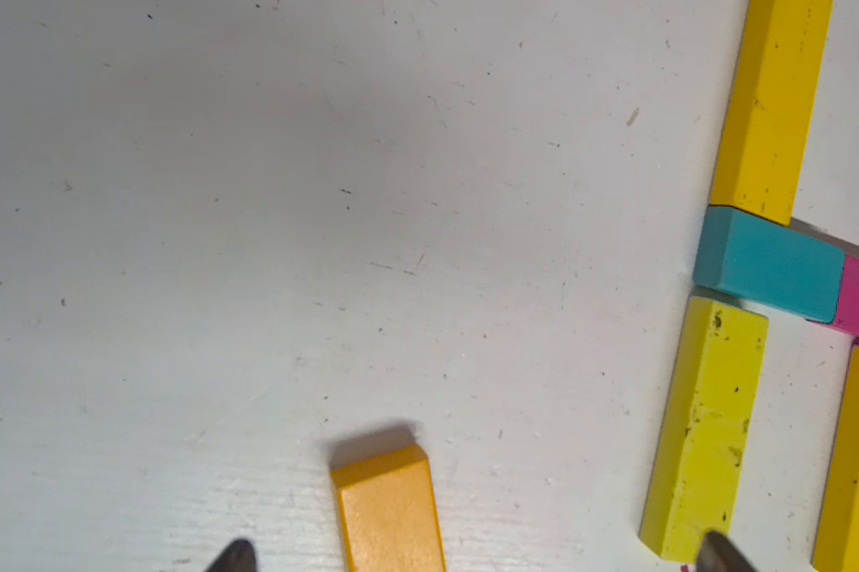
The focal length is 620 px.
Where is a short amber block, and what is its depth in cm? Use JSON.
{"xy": [397, 565], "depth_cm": 18.5}
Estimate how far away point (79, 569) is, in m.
0.170
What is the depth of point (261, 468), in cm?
18.7
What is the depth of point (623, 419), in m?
0.230
